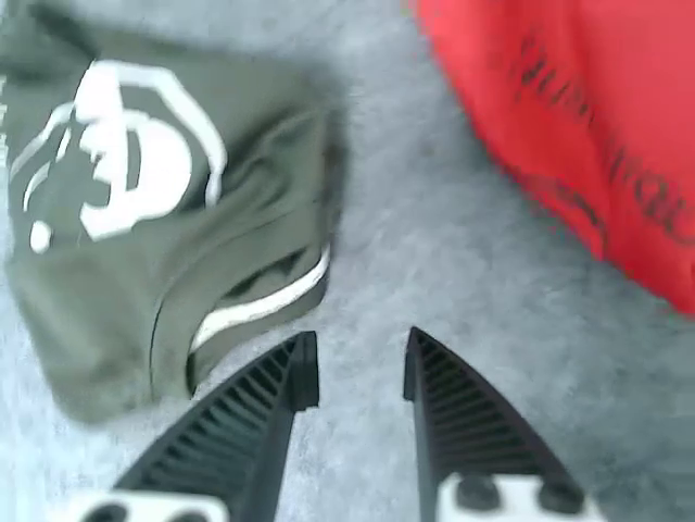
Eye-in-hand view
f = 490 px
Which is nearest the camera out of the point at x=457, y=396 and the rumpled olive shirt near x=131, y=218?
The point at x=457, y=396
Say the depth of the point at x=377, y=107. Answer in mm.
Around 236 mm
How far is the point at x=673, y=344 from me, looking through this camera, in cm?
Around 22.4 cm
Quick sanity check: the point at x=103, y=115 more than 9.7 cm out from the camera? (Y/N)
Y
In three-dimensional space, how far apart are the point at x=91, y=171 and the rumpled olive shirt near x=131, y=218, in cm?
Around 2.7 cm
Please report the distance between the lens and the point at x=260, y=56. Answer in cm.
Around 24.2 cm
